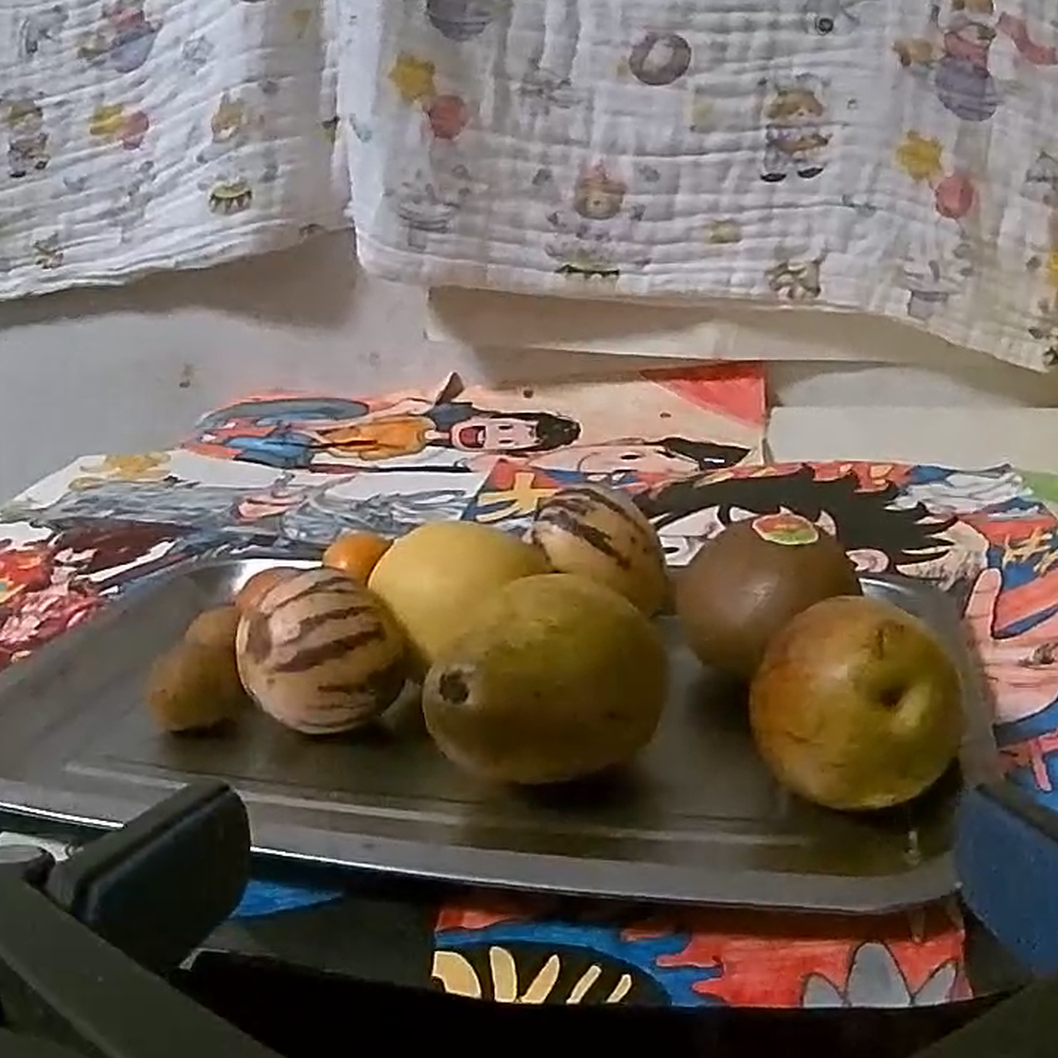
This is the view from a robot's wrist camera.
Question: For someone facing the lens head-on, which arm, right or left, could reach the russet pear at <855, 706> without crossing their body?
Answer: Left

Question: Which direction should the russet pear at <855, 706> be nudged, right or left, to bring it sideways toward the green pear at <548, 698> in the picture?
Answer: Left

